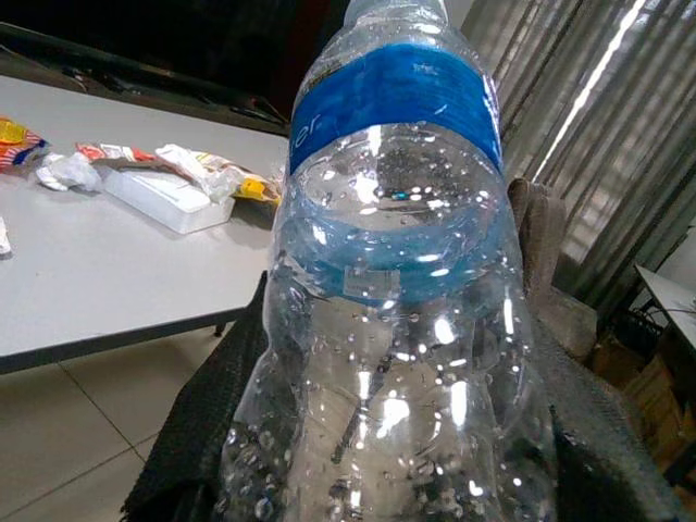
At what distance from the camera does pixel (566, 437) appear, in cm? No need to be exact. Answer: 6 cm
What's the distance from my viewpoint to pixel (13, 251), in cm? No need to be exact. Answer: 37 cm
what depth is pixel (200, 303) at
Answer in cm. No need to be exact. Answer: 41 cm
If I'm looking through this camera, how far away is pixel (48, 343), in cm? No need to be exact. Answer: 30 cm
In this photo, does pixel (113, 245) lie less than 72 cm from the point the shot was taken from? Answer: Yes
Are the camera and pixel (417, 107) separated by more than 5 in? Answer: No
